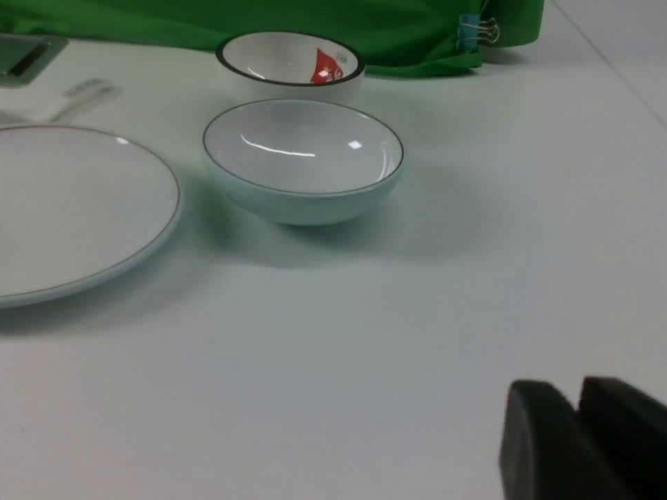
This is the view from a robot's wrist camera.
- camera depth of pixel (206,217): 397 mm.
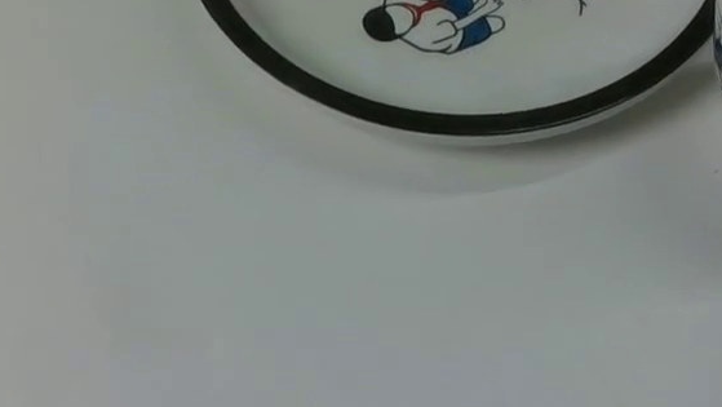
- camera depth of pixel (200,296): 344 mm.
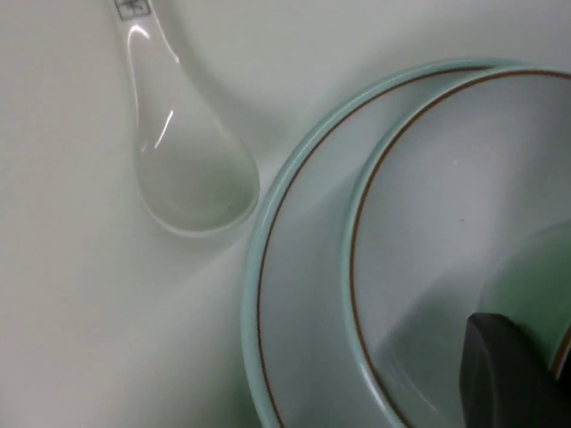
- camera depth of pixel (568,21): 226 mm.
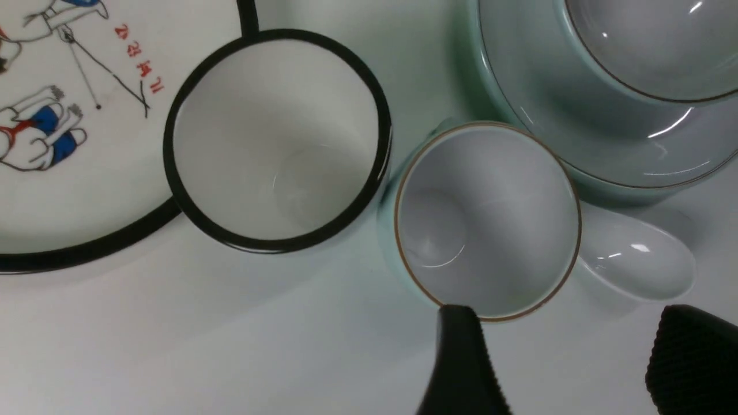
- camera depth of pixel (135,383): 230 mm.
